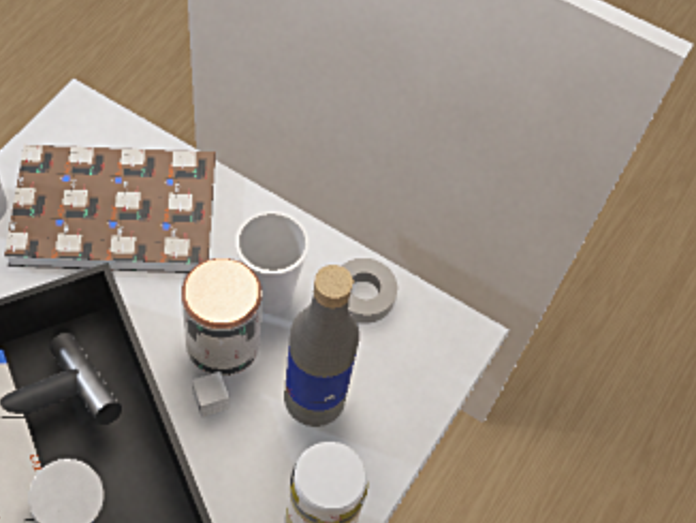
Give the depth of the can seen at <223, 314> relative to the camera. No need to be exact.
92 cm
I want to know how far the surface at <131, 270> is from the camera. No need to be exact.
106 cm
Does the surface at <95, 321> sit beyond the 50 cm mark from the camera?
yep
How far is the surface at <291, 413> from where the picture was taken? No need to be exact.
99 cm
How far back is the surface at <511, 169> relative to the surface at <163, 474>, as seen by the camera? No need to be exact.
31 cm
What is the distance between the camera and the surface at <176, 220>? No need to be exact.
108 cm
camera to the surface at <60, 331> distance pls
No need to be exact.
102 cm
